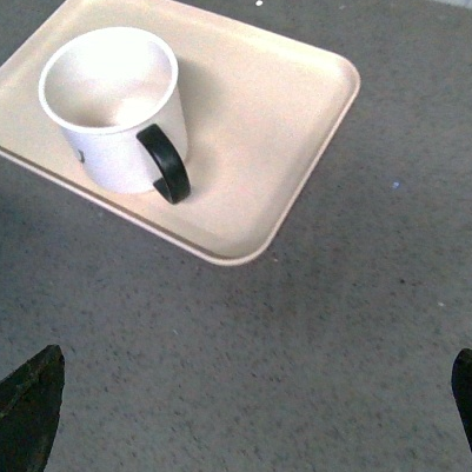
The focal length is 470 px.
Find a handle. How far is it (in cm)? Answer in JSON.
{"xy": [174, 186], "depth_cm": 31.5}
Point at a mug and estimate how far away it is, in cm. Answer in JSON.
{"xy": [108, 85], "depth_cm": 36.3}
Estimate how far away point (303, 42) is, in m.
0.416
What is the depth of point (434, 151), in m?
0.363
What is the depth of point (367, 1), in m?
0.439
